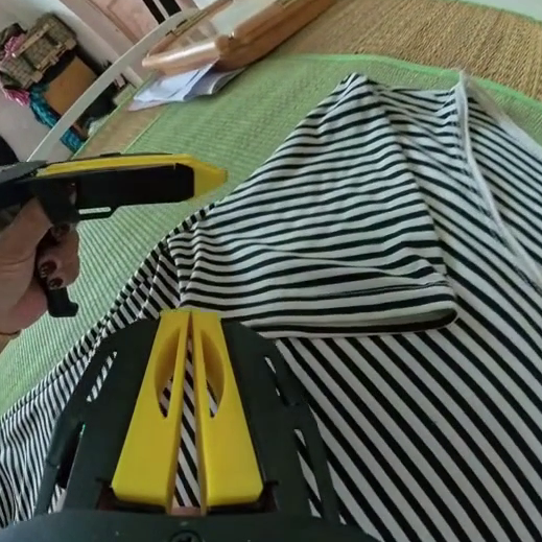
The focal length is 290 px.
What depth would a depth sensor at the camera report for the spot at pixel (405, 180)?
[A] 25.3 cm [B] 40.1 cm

[A]

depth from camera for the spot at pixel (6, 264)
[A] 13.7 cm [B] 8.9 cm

[A]

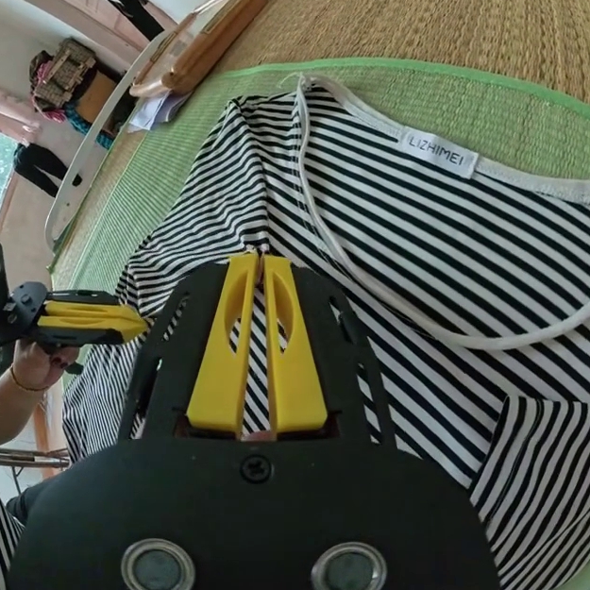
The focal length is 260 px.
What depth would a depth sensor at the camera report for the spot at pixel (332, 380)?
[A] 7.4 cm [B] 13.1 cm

[A]

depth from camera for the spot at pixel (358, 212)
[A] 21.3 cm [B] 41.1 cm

[A]

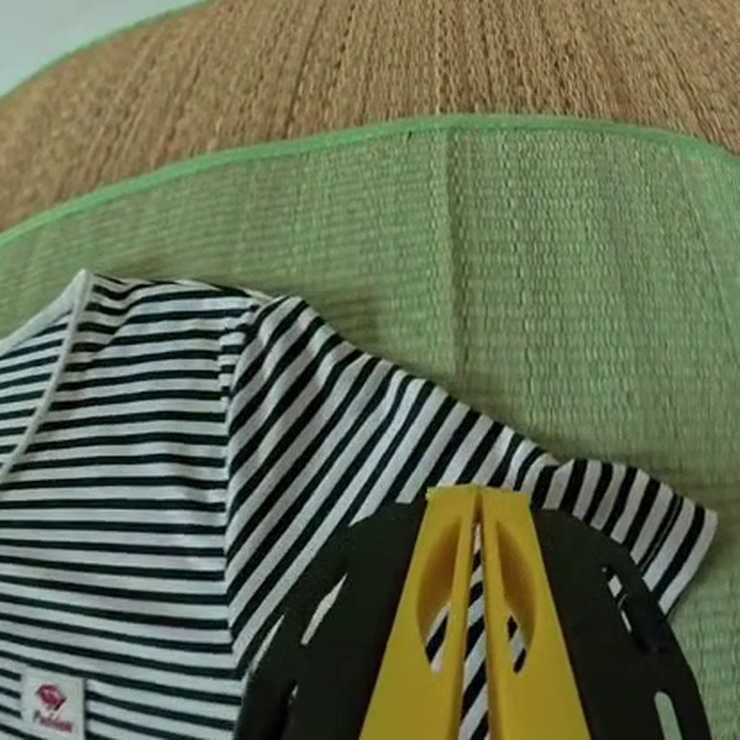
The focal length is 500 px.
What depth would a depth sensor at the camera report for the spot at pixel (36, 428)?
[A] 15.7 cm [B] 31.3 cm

[B]

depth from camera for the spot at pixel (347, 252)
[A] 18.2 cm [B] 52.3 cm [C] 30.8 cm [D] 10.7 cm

[C]

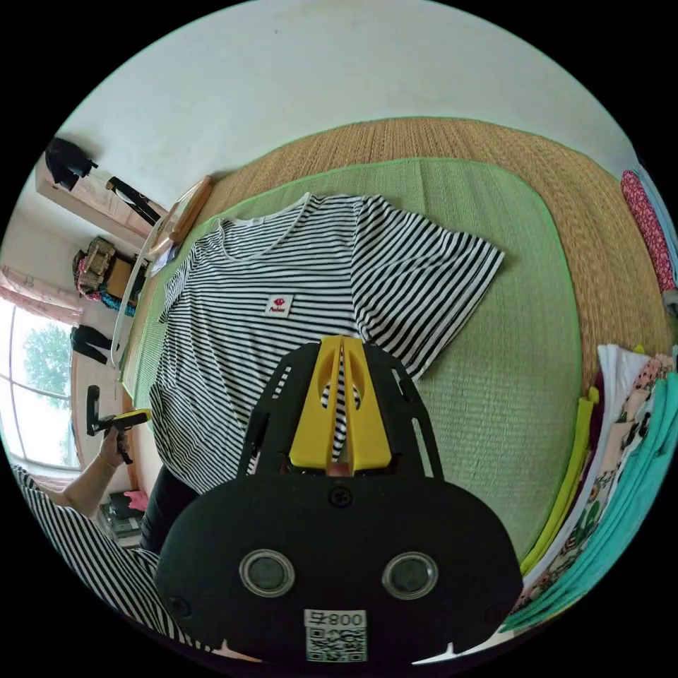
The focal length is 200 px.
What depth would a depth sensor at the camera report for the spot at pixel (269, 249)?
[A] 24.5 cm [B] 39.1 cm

[B]

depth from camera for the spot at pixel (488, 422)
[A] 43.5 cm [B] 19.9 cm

[B]

